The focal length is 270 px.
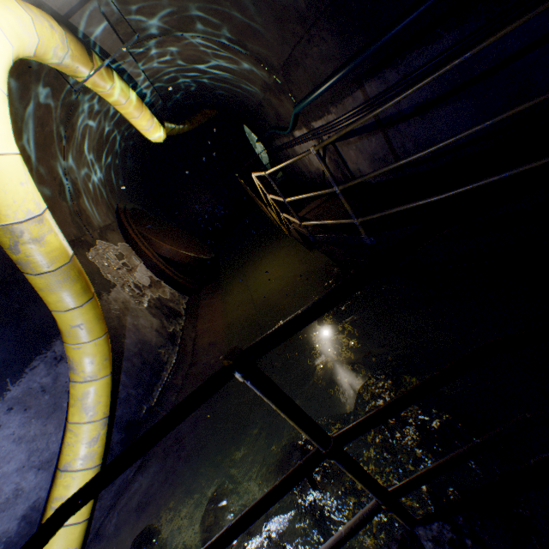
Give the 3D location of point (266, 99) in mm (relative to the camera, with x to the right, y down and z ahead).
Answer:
(-178, -3806, 5984)

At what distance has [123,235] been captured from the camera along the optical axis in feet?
20.5

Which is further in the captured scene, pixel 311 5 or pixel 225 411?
pixel 225 411

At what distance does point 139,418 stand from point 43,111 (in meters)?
4.48

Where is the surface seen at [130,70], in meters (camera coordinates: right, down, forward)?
(-2.43, -3.45, 4.65)

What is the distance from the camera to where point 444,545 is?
1.13 meters

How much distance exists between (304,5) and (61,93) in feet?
11.6

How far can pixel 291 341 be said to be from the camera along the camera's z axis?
443 centimetres

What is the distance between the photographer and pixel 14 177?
2.11m

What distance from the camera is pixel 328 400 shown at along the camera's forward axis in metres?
3.18

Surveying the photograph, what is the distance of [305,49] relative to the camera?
11.8ft

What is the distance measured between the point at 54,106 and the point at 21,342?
330 centimetres

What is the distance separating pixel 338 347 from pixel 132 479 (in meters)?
3.14

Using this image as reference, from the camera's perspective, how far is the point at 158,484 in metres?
3.43

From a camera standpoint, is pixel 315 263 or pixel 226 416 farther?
pixel 315 263

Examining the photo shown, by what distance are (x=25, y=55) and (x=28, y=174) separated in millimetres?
1072

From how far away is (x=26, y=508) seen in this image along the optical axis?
2957 millimetres

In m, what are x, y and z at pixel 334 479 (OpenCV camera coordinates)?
(0.51, 1.74, 2.34)

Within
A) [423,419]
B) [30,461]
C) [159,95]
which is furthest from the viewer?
[159,95]

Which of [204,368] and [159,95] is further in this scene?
[159,95]

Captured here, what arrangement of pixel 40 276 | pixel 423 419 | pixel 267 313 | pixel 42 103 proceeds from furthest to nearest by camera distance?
pixel 267 313, pixel 42 103, pixel 40 276, pixel 423 419

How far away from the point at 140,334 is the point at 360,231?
12.5 ft

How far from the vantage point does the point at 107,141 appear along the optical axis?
6129 mm
